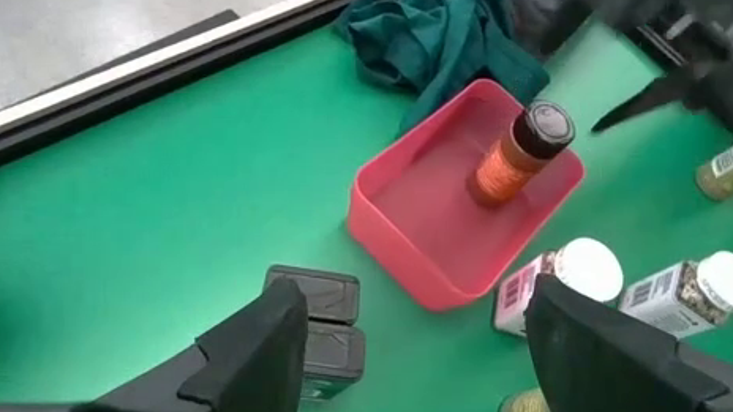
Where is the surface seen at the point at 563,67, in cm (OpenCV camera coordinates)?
(23.3, -16.5, 60.8)

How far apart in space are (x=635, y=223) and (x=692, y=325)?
146 millimetres

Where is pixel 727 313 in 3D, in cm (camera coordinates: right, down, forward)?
(26.8, 8.0, 37.4)

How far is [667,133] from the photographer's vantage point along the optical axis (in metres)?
0.60

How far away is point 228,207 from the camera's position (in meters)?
0.41

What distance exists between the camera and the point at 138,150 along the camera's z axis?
0.41m

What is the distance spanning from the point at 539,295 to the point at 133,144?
39.1 centimetres

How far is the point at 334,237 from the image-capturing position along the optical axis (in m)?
0.42

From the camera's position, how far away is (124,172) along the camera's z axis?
0.40 m

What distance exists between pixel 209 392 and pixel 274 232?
35.4cm

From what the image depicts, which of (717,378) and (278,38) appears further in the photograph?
(278,38)

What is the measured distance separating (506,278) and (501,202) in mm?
69

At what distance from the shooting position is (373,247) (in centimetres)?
40.8

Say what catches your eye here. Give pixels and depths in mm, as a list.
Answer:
- dark-capped spice jar (517, 152): 407 mm

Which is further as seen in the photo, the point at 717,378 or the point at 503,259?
the point at 503,259

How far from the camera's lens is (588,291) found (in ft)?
1.09

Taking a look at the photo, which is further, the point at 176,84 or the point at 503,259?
the point at 176,84

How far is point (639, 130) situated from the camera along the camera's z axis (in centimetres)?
59.3
